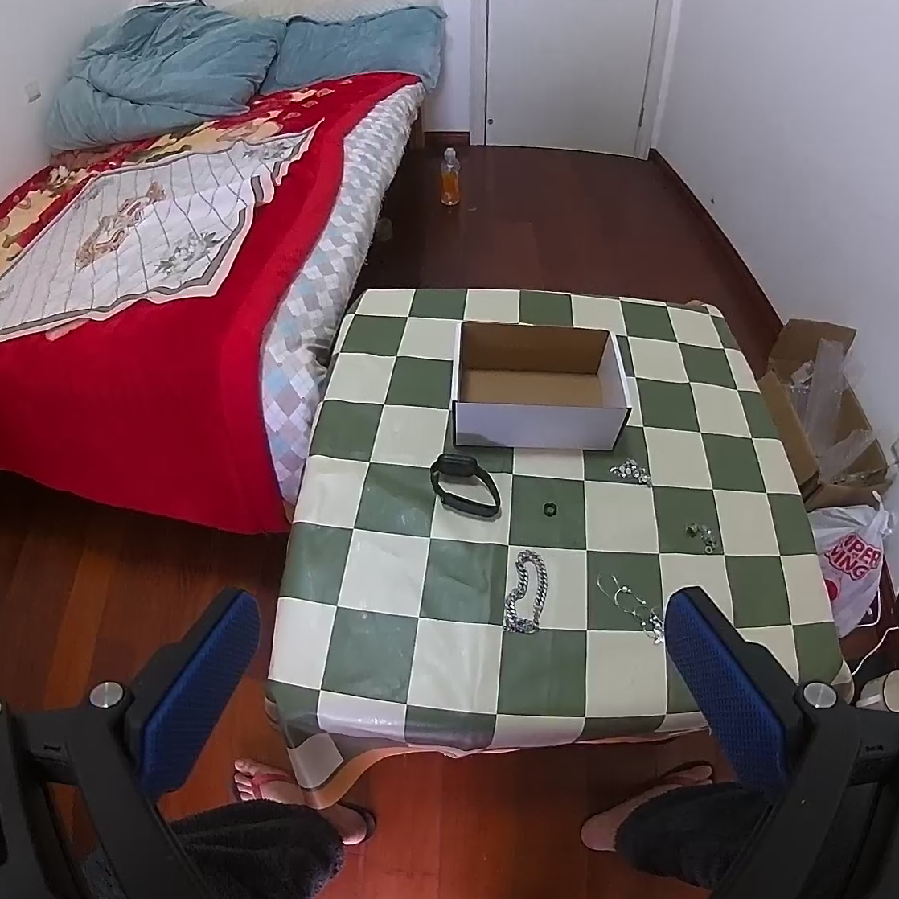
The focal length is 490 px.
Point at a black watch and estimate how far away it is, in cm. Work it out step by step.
Location: (462, 467)
Opposite edges: (430, 475), (499, 492)
Size in pixels = √((499 - 430)² + (492 - 475)²) = 71 px
True size ≈ 7.3 cm
Depth = focal length · true size / size in pixels = 490 · 7.3 / 71 = 50.4 cm
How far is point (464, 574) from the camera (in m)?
0.45
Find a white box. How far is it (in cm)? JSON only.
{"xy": [525, 383], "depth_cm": 58.4}
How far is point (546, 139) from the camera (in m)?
2.14
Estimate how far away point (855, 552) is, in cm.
67.8
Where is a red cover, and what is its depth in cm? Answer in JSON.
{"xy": [136, 409], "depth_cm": 57.5}
